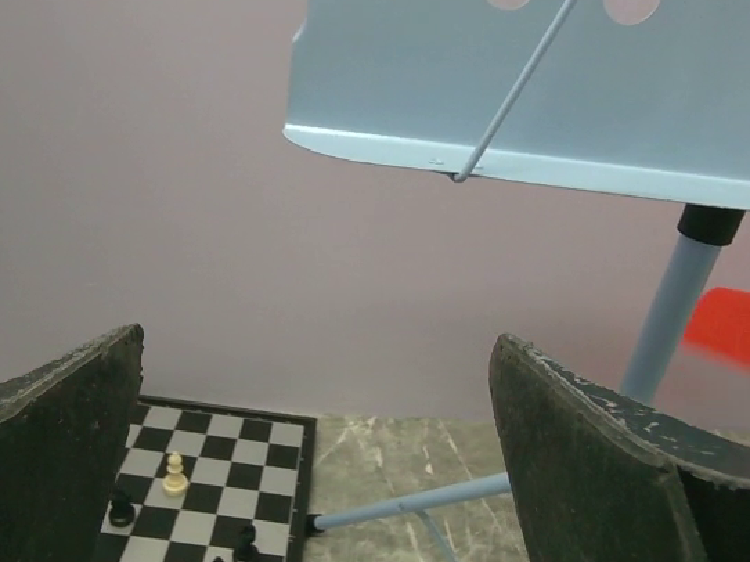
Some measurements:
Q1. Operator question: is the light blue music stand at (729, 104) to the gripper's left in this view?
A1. No.

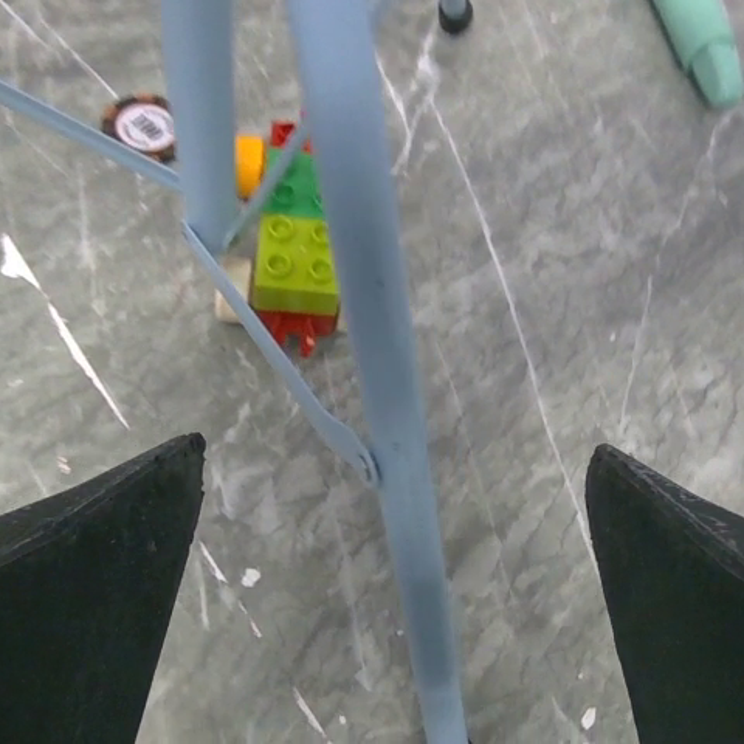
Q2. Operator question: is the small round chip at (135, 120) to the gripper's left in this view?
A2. Yes.

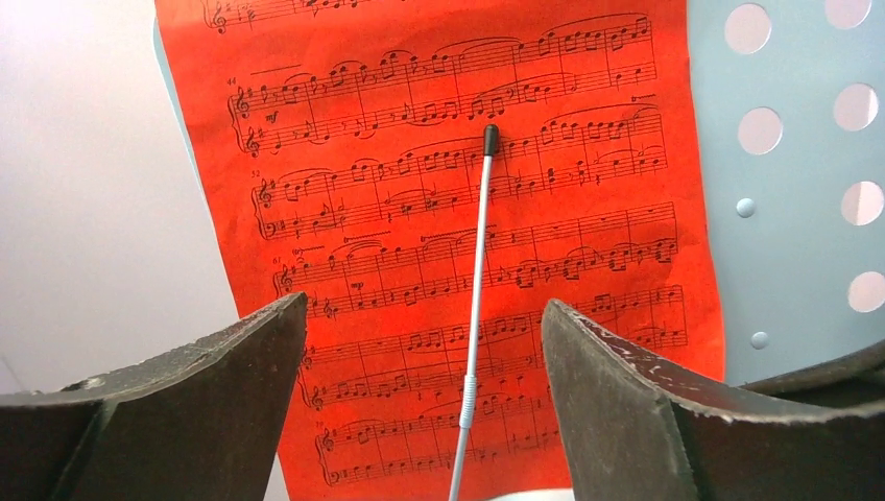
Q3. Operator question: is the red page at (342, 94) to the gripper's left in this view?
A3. Yes.

